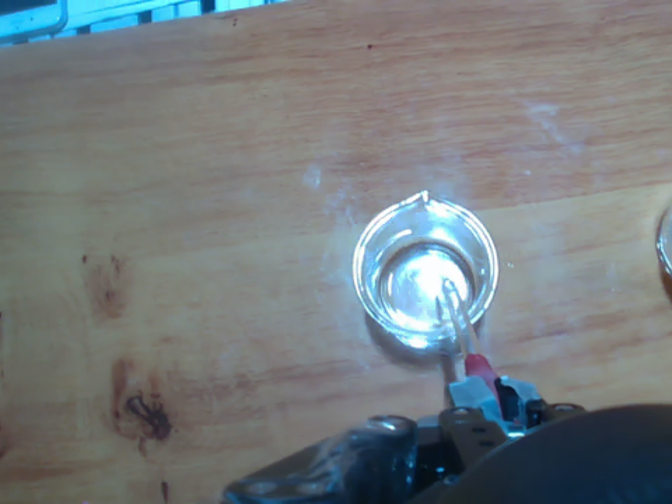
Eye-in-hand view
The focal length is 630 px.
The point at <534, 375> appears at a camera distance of 376 mm.
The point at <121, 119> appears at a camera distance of 442 mm.
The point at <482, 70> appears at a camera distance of 413 mm.
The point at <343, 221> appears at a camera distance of 408 mm.
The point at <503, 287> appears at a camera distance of 387 mm.
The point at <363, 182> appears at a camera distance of 411 mm.
